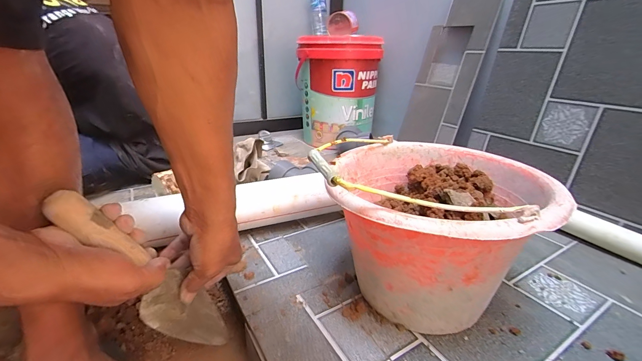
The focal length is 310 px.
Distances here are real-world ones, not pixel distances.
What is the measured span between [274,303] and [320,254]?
135mm

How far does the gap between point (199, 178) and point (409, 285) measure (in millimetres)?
270

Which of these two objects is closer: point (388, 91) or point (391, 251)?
point (391, 251)

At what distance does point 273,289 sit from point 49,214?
29.3 cm

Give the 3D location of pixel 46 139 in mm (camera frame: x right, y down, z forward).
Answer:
(-273, -41, 305)

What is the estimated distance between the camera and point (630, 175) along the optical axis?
60.2 centimetres

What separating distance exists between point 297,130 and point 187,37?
0.990 metres

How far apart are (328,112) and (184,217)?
762mm

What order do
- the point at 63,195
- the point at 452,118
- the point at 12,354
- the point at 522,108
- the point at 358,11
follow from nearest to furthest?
the point at 63,195 → the point at 12,354 → the point at 522,108 → the point at 452,118 → the point at 358,11

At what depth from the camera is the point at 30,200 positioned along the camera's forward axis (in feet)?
0.990

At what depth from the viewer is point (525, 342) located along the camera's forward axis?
0.397 meters

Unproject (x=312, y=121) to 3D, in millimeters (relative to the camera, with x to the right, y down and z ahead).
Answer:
(-31, -213, 1104)

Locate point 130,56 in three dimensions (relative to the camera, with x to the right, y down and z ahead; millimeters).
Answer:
(-176, -115, 283)

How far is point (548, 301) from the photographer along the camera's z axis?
0.468 meters

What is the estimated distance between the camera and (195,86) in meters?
0.284

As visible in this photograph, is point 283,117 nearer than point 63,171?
No

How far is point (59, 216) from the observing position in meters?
0.290

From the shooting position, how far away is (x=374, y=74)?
107.7cm

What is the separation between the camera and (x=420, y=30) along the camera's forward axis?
0.979 meters

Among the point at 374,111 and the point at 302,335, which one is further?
the point at 374,111

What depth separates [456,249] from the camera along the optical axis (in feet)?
1.036

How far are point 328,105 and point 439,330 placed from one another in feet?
2.628

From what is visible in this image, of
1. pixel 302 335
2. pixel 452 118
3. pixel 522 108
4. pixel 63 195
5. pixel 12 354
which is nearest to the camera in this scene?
pixel 63 195
